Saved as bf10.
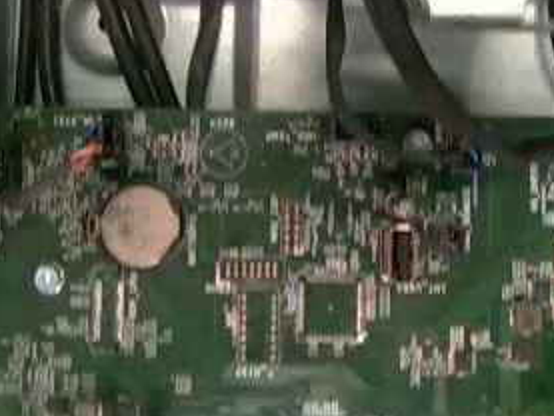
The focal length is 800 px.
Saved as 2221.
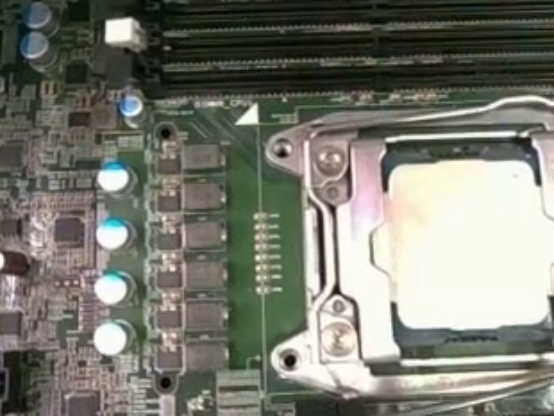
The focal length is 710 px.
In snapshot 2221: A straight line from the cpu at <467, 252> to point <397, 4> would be 0.073 m long.
